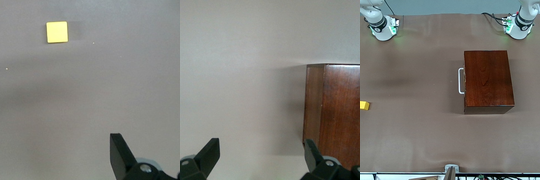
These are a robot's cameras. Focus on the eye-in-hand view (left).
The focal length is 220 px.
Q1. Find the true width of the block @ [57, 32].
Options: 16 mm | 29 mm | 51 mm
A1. 51 mm

